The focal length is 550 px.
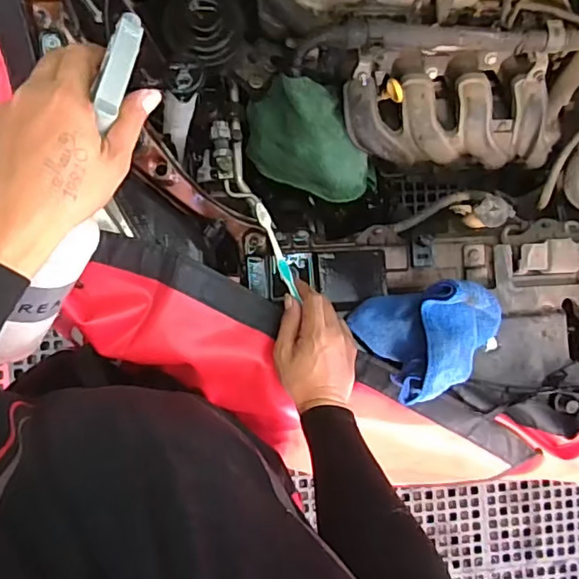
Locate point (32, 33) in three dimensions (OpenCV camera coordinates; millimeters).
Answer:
(-262, -261, 562)

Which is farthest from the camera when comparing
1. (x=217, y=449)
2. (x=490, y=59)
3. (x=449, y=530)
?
(x=449, y=530)

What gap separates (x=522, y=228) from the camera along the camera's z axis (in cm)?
77.7

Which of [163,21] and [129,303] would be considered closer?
[129,303]

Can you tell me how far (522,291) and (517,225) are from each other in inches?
4.18

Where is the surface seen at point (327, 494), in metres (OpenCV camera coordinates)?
(0.037, 0.199, 0.535)

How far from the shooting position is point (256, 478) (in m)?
0.436

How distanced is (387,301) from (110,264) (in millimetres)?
330

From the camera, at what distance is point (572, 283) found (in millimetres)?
740

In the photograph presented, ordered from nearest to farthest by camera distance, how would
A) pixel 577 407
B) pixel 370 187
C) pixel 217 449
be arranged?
pixel 217 449 < pixel 577 407 < pixel 370 187

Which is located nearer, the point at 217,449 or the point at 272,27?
the point at 217,449

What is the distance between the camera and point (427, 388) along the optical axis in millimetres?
607

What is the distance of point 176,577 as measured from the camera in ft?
0.919

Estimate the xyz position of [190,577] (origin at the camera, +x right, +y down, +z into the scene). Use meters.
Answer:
(-0.051, 0.148, 0.282)

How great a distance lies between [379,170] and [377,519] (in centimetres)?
55.4

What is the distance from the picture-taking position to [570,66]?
754 millimetres

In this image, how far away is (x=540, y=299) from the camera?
737 mm

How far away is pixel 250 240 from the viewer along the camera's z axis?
2.362ft

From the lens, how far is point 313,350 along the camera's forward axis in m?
0.592

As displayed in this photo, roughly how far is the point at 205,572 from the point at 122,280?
15.19 inches

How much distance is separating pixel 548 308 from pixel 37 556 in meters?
0.664

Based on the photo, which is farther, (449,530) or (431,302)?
(449,530)

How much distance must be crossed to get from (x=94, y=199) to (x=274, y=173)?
1.648 feet
